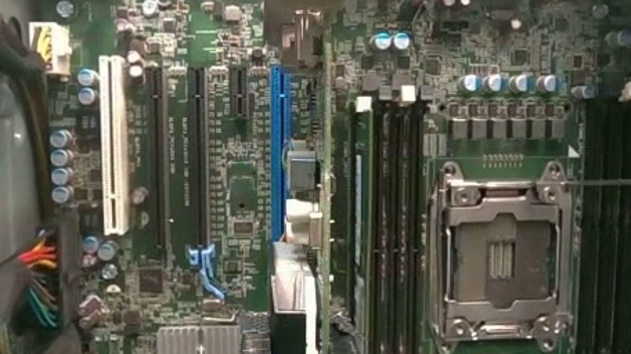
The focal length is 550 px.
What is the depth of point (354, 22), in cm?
27.3
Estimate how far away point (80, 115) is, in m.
0.270
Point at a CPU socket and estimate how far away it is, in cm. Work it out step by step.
Pixel: (498, 245)
Edge pixels: (500, 181), (500, 339)
Size in pixels = 339 - 181 = 158 px
Physical size: about 8.3 cm
Depth = focal length * physical size / size in pixels = 550 * 8.3 / 158 = 28.9 cm
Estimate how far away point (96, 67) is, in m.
0.269
